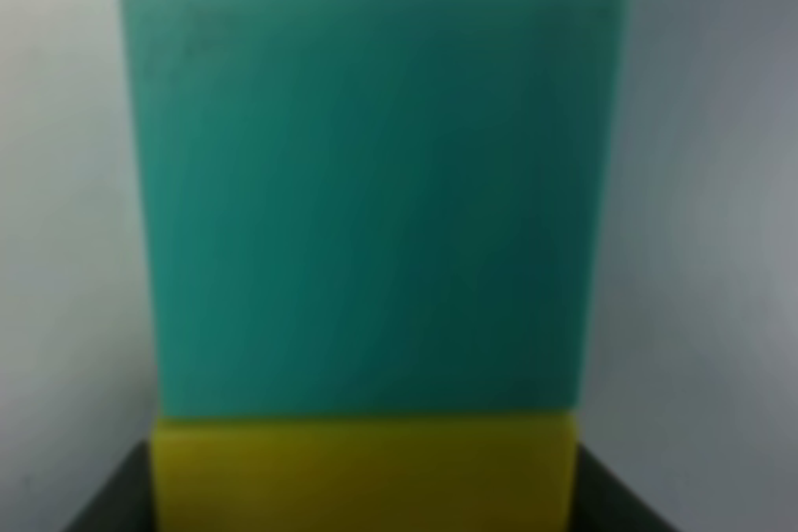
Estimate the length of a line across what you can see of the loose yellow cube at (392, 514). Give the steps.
True size: about 4.5 cm
Edges: (158, 514), (568, 514)
Size in pixels = 568 - 158 = 410 px
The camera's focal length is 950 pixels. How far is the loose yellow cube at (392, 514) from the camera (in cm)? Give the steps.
Depth = focal length * true size / size in pixels = 950 * 4.5 / 410 = 10.4 cm
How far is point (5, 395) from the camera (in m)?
0.129
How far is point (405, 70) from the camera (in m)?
0.083
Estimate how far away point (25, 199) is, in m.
0.120
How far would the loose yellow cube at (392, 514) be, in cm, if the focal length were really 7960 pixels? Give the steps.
Depth = focal length * true size / size in pixels = 7960 * 4.5 / 410 = 87.4 cm
